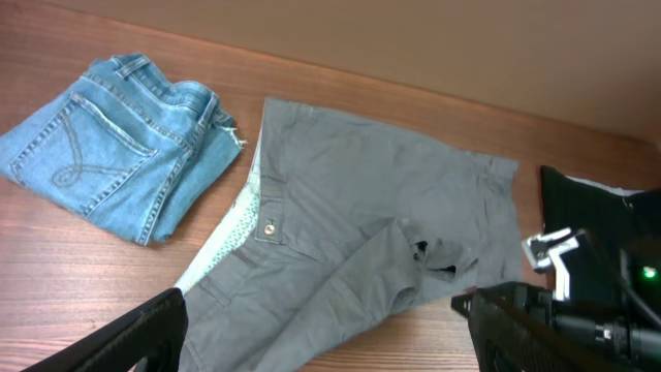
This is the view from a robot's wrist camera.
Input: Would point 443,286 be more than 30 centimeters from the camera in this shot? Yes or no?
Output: Yes
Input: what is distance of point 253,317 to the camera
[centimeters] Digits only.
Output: 45.8
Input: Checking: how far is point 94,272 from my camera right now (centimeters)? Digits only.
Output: 42.6
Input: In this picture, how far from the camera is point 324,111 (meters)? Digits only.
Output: 0.623
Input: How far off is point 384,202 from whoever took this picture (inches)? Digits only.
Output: 23.1
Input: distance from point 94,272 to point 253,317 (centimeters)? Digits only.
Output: 21.2
